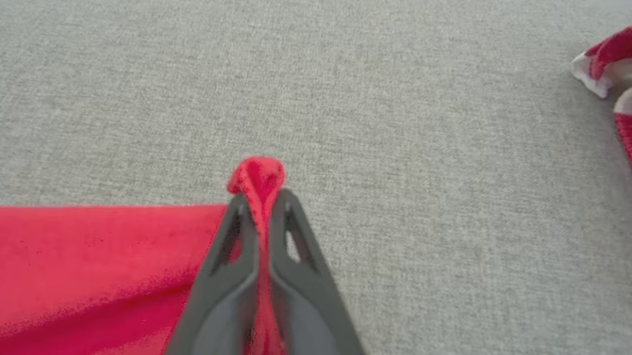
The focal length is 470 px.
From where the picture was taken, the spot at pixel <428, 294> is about 15 centimetres away.
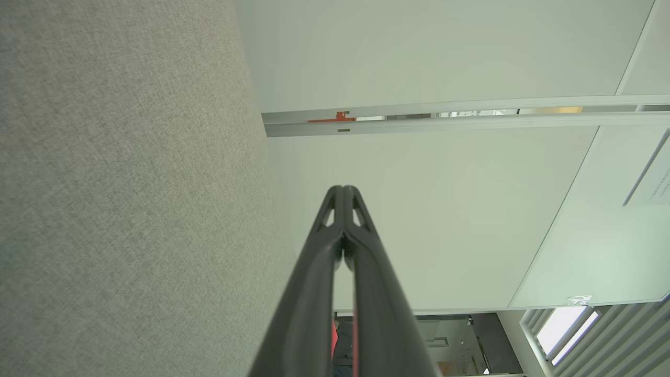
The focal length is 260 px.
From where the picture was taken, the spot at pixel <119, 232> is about 16 centimetres away.
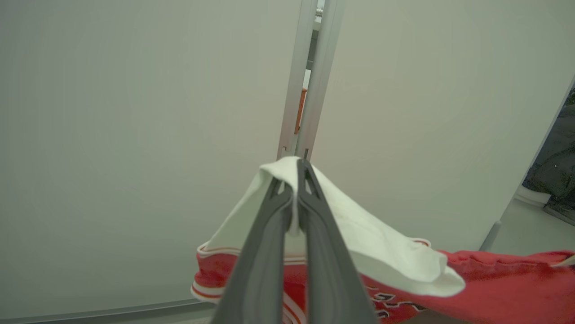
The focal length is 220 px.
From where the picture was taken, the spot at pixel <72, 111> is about 34 centimetres away.
